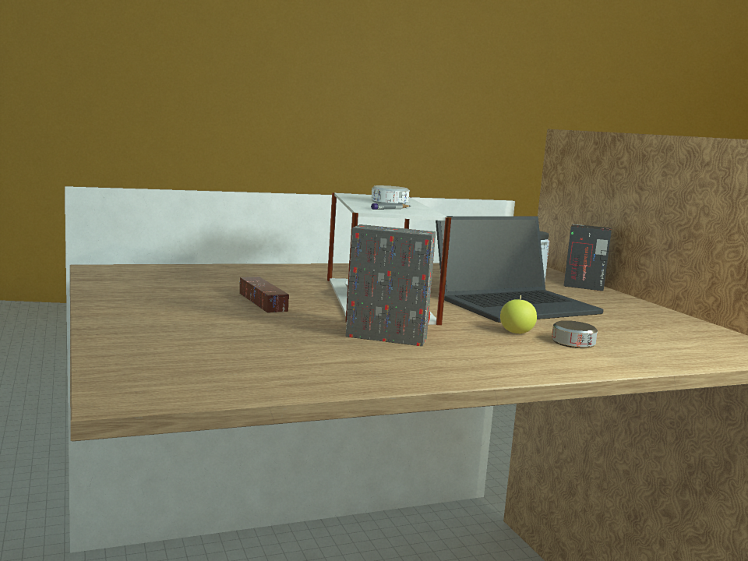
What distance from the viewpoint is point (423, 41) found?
4900 mm

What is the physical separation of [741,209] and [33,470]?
8.022 ft

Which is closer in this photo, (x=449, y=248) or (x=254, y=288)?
(x=254, y=288)

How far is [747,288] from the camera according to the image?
1.648 meters

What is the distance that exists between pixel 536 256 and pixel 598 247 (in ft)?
0.662

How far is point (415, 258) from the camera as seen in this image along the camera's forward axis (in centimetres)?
136.8

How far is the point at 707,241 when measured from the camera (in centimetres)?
175.2

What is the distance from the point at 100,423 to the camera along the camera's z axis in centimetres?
97.8

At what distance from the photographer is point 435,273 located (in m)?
2.106

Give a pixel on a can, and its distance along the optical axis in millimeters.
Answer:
(574, 334), 1448 millimeters

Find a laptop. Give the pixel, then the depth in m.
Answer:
(500, 267), 1.868 m

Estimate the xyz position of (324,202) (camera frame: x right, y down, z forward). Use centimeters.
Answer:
(-15.0, -23.8, 229.8)

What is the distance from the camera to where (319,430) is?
2.456 m

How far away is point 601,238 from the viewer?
200.2cm

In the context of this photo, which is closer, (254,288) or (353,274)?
(353,274)

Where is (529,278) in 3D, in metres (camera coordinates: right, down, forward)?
(0.392, -0.005, 1.909)

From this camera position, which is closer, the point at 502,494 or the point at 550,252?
the point at 550,252

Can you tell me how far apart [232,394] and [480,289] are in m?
0.885

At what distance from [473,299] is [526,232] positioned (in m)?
0.281
